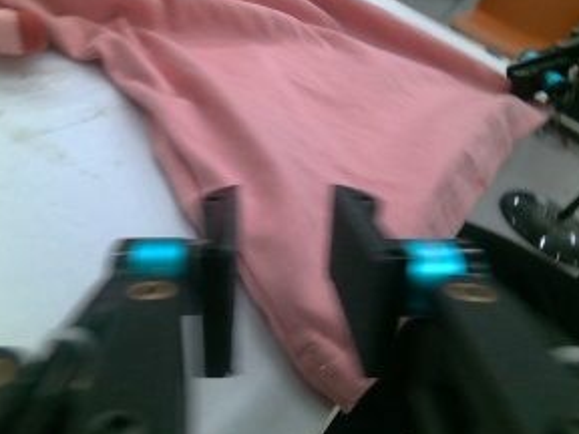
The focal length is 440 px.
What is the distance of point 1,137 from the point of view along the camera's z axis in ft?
0.490

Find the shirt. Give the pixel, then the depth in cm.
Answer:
(324,99), 24.7 cm

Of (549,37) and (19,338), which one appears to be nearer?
(19,338)

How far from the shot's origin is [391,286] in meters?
0.079

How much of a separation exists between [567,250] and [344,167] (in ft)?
5.343

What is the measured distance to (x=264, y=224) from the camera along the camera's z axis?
0.492 ft

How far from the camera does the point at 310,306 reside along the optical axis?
11.7 centimetres

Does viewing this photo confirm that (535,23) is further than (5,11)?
Yes

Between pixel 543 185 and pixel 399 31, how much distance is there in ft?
5.962

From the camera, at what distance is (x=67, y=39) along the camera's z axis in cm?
20.0

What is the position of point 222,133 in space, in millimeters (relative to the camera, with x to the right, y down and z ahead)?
(-29, -36, 188)

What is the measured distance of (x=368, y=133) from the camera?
0.235 m

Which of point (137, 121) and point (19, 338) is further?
point (137, 121)

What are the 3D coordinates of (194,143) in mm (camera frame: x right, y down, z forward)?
(-39, -30, 177)

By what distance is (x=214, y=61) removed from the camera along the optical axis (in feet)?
0.799

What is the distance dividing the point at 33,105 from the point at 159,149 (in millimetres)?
55

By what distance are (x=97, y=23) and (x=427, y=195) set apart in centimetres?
18.5

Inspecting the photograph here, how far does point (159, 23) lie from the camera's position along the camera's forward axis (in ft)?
0.772
